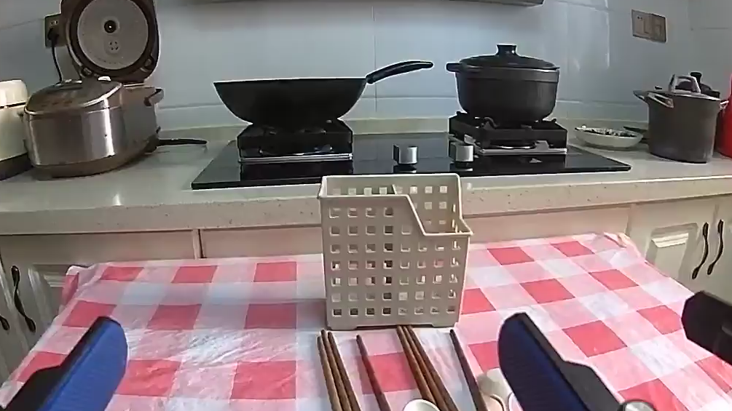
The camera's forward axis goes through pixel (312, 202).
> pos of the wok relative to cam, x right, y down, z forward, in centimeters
[-0.8, -16.8, 80.2]
